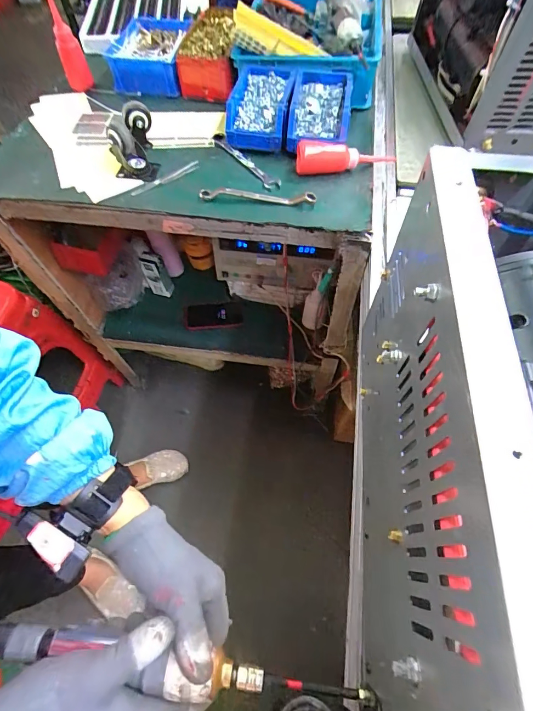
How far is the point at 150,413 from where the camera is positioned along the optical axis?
1.212 m

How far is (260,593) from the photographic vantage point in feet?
3.180

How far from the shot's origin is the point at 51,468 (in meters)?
0.300

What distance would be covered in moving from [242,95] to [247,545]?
1.083 m

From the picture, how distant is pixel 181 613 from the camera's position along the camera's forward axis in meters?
0.299

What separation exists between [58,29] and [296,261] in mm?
642

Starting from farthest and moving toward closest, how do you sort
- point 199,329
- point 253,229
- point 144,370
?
point 144,370 → point 199,329 → point 253,229

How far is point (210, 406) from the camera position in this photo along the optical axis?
122.6 cm

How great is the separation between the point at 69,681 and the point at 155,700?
0.073 meters

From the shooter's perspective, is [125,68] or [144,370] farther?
[144,370]

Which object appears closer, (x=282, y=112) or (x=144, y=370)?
(x=282, y=112)

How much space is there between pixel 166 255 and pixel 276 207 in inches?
19.59

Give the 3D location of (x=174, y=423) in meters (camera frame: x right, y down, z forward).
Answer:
(-0.307, 0.227, 1.212)

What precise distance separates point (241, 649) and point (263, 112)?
3.849 ft

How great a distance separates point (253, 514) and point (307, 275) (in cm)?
71.4

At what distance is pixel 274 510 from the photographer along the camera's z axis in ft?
3.560

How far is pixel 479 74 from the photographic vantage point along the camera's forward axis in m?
0.583

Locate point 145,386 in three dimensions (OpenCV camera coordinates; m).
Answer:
(-0.417, 0.106, 1.243)

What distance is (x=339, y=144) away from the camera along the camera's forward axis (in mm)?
582

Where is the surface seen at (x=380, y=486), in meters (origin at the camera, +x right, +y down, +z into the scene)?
(0.112, 0.129, 0.356)

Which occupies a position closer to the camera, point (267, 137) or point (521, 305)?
point (521, 305)

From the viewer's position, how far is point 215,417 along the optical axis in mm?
1214

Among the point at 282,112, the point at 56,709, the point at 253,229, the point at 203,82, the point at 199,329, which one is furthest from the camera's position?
the point at 199,329
